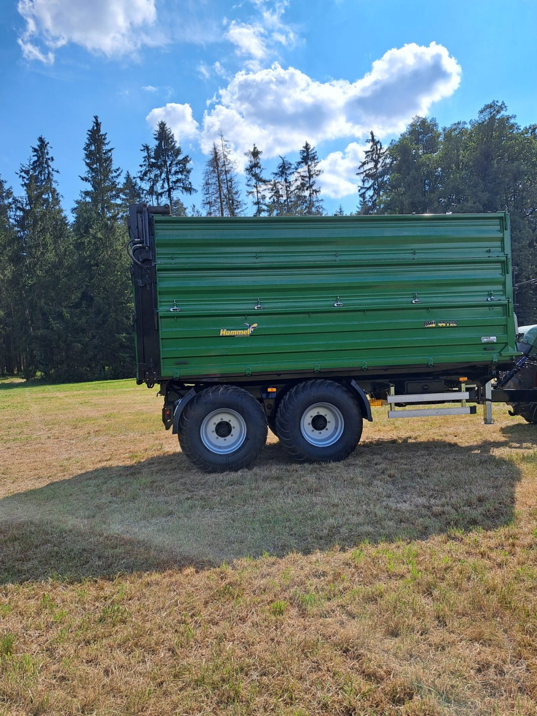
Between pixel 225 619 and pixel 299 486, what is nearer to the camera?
pixel 225 619

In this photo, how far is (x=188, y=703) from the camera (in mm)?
2225

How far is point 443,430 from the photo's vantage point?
8242 mm

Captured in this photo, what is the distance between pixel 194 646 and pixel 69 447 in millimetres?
7048

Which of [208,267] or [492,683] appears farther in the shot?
[208,267]

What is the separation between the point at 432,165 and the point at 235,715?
3857 cm

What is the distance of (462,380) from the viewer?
22.7ft

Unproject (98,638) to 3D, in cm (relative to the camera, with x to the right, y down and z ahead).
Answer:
(-97, 161, 275)

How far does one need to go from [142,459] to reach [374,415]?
5.10 m

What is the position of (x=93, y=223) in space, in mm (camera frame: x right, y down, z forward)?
(-12560, -9608, 34344)

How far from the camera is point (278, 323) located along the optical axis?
6.30m

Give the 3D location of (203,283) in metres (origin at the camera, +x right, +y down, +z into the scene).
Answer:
(-0.83, -0.95, 6.16)

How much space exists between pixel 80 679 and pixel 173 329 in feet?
13.9

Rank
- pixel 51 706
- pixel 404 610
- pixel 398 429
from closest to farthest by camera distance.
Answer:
pixel 51 706 → pixel 404 610 → pixel 398 429

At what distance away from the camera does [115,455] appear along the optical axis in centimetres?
792

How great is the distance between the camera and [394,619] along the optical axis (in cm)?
279

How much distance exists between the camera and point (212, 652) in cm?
256

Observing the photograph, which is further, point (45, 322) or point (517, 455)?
point (45, 322)

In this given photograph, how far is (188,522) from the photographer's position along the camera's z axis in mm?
4527

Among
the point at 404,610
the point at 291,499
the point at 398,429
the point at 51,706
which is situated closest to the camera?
the point at 51,706

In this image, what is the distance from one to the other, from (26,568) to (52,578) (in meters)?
0.32

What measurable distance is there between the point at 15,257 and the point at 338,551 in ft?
124

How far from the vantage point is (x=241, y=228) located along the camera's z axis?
245 inches
